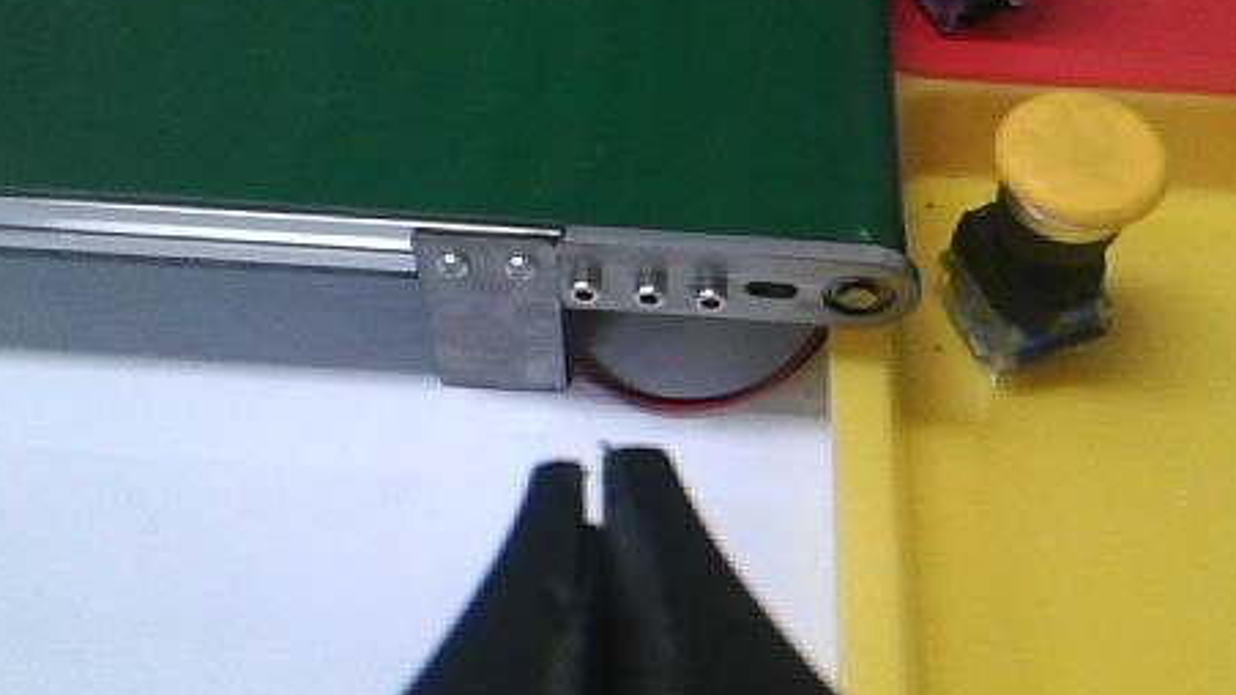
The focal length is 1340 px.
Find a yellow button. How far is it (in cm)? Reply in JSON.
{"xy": [1078, 157], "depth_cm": 30.0}
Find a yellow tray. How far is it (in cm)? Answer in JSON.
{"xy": [1158, 573], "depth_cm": 32.3}
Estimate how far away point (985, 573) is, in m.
0.32
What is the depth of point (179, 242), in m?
0.31
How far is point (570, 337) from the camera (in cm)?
36.2
